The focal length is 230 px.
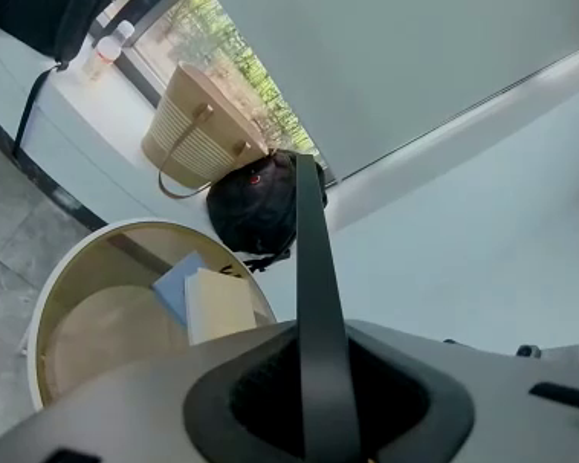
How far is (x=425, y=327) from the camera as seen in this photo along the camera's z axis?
1.434 m

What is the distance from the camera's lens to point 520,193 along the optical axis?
2.675 feet

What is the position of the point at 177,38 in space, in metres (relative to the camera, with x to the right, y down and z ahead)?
(-0.526, -0.833, 0.792)

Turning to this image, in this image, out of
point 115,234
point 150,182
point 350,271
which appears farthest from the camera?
point 350,271

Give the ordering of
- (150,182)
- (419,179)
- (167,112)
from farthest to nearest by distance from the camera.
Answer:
(419,179) → (150,182) → (167,112)

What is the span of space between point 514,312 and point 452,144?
4.096 feet

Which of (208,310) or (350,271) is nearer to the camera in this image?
(208,310)

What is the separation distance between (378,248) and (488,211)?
0.596 m

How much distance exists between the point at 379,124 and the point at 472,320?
4.694ft

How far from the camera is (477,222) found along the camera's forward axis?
0.915 metres

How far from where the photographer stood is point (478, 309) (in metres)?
1.242

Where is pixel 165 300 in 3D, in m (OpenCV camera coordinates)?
(-0.247, 0.139, 0.439)

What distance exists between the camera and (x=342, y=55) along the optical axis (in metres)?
0.618

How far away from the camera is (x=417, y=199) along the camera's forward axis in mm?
774

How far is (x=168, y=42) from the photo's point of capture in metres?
0.780

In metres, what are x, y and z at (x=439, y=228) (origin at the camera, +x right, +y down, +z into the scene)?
(0.667, -0.003, 0.908)

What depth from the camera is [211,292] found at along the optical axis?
0.483 m

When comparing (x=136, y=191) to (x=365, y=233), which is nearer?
(x=136, y=191)

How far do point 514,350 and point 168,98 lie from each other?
6.851ft

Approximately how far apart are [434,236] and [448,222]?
90 millimetres

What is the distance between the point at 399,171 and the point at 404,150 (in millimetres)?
133

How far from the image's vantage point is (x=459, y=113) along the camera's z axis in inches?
30.70

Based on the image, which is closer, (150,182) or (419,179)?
(150,182)
